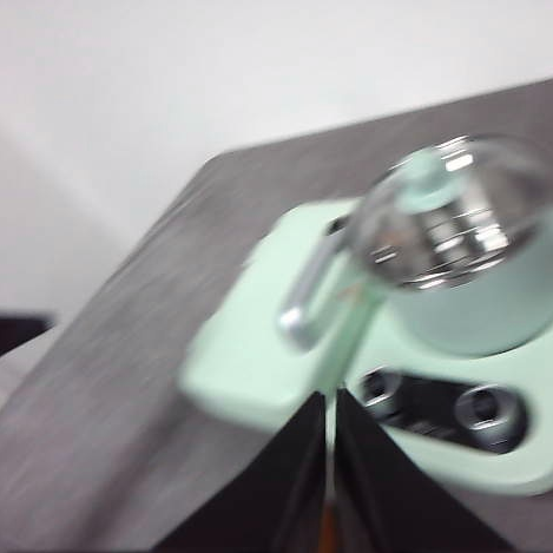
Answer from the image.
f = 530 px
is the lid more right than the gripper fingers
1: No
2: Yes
2

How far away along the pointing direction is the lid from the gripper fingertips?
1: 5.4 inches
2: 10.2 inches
2

